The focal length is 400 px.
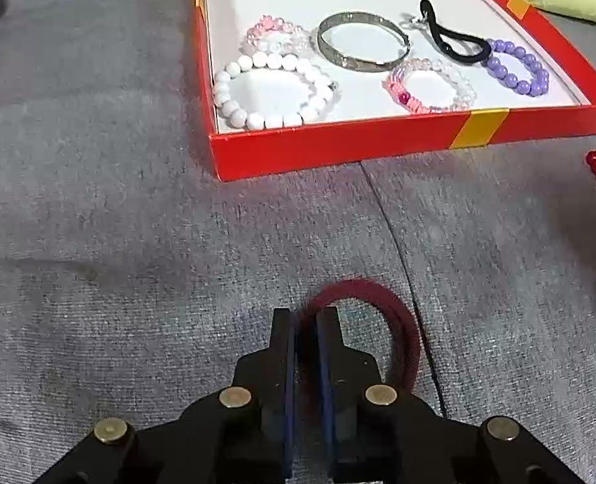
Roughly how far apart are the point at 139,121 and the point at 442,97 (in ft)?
0.566

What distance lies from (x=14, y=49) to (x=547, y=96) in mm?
419

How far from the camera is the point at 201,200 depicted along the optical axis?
168 millimetres

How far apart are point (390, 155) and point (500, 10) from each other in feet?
0.768

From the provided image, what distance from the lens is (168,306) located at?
0.139 metres

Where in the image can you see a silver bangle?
[363, 41]

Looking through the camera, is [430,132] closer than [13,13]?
Yes

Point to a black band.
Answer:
(451, 38)

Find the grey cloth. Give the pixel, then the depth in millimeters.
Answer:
(39,226), 151 millimeters

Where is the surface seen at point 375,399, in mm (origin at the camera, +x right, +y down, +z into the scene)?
(17, 34, 80)

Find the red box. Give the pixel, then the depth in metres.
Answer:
(403,143), 0.183 metres

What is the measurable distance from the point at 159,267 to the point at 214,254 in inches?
0.87

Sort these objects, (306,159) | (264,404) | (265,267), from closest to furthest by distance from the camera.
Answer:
(264,404), (265,267), (306,159)

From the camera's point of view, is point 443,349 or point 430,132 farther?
point 430,132

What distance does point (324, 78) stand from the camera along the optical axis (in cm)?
20.7

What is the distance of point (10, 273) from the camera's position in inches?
5.40

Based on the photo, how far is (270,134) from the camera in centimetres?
16.0

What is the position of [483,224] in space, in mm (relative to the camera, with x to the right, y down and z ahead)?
(86, -7, 170)

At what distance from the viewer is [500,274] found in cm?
15.6

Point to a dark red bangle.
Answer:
(395, 323)

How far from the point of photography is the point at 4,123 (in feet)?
0.612

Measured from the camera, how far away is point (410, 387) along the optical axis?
0.128 m
